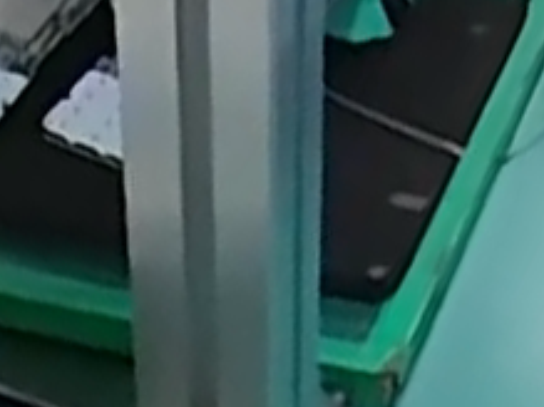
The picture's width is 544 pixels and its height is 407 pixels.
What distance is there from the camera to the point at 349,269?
53.5 centimetres

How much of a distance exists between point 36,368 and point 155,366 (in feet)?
0.411

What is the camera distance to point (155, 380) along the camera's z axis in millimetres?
426

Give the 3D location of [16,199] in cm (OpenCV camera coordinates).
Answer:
(-9.1, -0.1, 57.2)

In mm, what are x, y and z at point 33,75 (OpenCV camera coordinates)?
(-91, -49, 612)

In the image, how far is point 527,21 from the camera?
686 mm

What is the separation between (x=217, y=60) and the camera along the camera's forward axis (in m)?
0.370

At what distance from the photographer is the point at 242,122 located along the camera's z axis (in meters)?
0.378

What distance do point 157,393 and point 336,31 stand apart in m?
0.253

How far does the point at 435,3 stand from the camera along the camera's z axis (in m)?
0.674

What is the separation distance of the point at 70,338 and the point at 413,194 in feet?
0.434

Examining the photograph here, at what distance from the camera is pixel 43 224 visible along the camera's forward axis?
1.836 ft

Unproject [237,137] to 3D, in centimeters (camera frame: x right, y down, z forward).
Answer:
(-0.8, -1.6, 38.0)

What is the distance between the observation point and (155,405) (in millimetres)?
429

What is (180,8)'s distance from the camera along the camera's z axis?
366mm
